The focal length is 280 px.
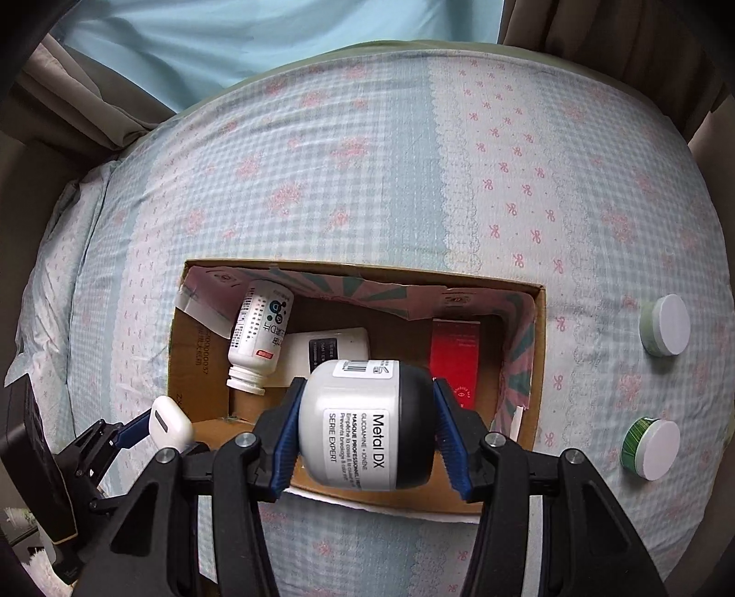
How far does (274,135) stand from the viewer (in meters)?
0.364

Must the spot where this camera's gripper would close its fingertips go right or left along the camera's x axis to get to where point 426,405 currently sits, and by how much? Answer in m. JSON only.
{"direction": "right", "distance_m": 0.018}

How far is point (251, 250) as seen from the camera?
1.091ft

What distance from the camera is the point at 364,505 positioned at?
0.166m

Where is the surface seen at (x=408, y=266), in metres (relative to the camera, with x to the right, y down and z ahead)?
(0.042, -0.048, 0.283)

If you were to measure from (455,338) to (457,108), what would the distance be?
1.053ft

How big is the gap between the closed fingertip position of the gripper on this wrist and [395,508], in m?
0.106

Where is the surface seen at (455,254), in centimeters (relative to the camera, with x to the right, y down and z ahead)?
(9.0, -6.1, 27.5)

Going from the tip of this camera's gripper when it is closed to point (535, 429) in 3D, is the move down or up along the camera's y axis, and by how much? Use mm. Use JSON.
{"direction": "down", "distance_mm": 39}

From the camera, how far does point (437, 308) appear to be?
0.760 ft

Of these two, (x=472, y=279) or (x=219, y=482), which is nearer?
(x=219, y=482)

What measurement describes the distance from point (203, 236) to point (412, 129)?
33.5 cm

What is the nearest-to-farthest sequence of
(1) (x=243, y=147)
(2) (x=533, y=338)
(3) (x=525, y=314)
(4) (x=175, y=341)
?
(2) (x=533, y=338) < (3) (x=525, y=314) < (4) (x=175, y=341) < (1) (x=243, y=147)

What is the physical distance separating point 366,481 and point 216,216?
1.346 ft

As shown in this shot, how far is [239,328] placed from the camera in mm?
244

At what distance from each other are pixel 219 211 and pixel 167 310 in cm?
17.3

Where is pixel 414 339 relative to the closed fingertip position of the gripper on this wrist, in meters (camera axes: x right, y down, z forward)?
(0.045, -0.012, 0.140)

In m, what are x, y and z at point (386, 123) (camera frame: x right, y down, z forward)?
(0.026, -0.261, 0.321)

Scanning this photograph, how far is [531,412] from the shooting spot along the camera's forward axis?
155 millimetres

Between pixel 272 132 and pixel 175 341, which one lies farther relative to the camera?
pixel 272 132

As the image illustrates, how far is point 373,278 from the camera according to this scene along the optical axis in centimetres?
20.1

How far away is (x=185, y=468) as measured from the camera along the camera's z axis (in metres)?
0.063

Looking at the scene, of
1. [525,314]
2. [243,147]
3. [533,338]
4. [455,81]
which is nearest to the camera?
[533,338]

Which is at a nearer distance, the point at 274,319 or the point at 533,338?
the point at 533,338

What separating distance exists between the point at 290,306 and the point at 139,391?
13.82 inches

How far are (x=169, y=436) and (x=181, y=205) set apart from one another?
0.404 m

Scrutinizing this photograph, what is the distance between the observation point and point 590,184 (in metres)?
0.243
